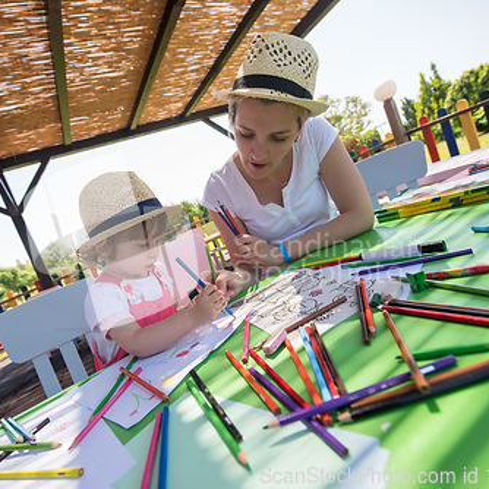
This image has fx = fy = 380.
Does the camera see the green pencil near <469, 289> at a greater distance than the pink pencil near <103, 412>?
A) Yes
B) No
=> B) No
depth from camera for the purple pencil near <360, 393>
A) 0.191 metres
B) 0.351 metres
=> B) 0.351 metres
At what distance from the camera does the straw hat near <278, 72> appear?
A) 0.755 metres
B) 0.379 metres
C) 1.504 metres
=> A) 0.755 metres
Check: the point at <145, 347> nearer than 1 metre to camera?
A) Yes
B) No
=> A) Yes
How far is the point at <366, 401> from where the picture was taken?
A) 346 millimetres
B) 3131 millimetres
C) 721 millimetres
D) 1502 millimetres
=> A) 346 millimetres
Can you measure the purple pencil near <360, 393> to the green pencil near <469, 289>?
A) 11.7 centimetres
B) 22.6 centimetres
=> B) 22.6 centimetres
